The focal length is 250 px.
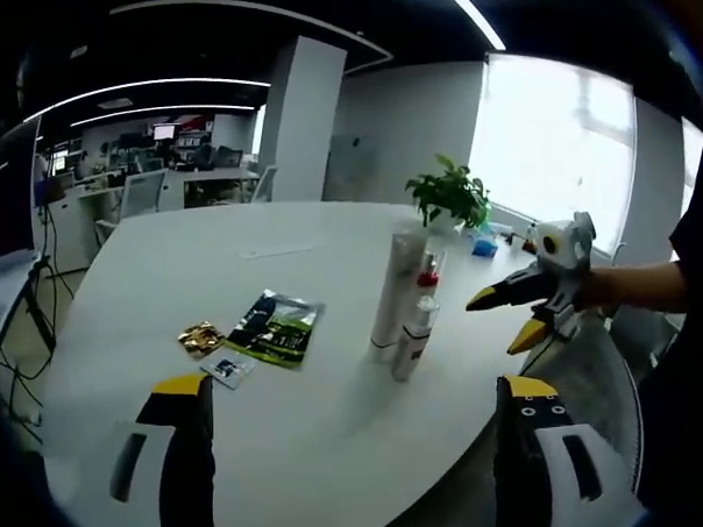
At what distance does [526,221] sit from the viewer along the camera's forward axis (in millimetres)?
1896

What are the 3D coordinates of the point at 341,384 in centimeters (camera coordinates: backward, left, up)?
(-28.6, 1.3, -15.3)

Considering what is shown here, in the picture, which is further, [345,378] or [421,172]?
[421,172]

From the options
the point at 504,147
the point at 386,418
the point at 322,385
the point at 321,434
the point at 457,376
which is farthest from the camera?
the point at 504,147

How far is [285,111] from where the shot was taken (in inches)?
96.52

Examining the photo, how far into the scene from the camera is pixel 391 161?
3.03 m

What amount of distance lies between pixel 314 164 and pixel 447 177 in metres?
2.36

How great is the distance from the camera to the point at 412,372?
11.90 inches

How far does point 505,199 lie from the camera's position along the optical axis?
81.75 inches

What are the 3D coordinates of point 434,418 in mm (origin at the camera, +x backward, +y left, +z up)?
(-247, -102, -190)

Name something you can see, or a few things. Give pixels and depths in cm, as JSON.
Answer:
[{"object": "tall white tube", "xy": [392, 286], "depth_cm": 28.3}, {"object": "gold packet", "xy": [198, 336], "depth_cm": 30.4}, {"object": "small card", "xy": [227, 365], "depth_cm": 27.2}, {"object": "white table", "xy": [154, 280], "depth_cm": 39.8}, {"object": "small white bottle", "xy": [411, 339], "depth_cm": 27.2}, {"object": "red collar", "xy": [430, 277], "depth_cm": 31.0}]

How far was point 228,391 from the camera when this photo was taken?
0.24 meters

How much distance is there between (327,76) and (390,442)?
3.47m

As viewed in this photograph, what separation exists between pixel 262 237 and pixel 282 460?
623mm

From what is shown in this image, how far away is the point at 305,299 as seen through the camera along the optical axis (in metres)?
0.45

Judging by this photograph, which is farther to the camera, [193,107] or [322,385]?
[193,107]

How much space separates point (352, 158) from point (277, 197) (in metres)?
1.39

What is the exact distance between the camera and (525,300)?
0.876 feet
